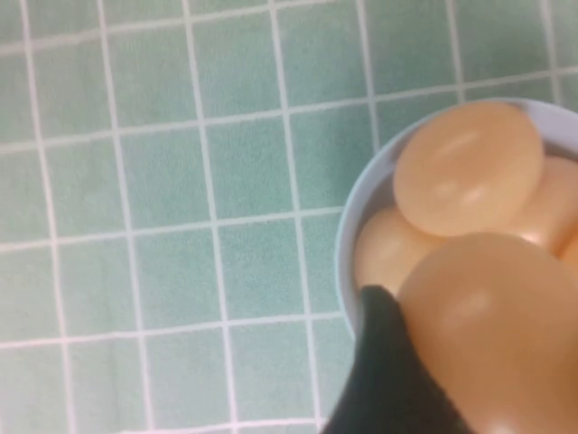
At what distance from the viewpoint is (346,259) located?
0.709 ft

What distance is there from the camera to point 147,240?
0.261 metres

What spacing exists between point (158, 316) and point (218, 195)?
6.5 centimetres

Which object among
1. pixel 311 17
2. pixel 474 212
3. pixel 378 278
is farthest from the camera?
pixel 311 17

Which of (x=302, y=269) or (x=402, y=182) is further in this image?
(x=302, y=269)

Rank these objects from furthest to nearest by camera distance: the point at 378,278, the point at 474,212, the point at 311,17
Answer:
the point at 311,17
the point at 378,278
the point at 474,212

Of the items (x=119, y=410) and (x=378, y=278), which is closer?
(x=378, y=278)

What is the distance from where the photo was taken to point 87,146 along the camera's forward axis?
0.862ft

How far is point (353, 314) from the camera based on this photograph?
0.212 m

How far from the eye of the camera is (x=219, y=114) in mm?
257

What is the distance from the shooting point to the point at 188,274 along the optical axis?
0.260 meters

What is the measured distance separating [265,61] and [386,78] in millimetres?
56

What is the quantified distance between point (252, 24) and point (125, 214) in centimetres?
10.8

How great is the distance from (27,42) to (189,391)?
0.184 meters

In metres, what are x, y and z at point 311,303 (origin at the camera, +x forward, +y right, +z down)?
(0.254, 0.014, 0.037)

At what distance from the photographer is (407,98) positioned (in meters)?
0.248

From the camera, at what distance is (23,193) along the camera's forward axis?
26.6 centimetres

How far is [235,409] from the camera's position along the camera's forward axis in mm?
259

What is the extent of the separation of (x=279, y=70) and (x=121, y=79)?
7.5 cm

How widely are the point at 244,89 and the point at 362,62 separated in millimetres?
56

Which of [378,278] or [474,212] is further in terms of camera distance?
[378,278]

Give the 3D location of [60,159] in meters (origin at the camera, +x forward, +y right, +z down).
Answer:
(0.264, -0.106, -0.031)

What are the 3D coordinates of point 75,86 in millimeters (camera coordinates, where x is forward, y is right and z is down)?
(263, -98, -65)
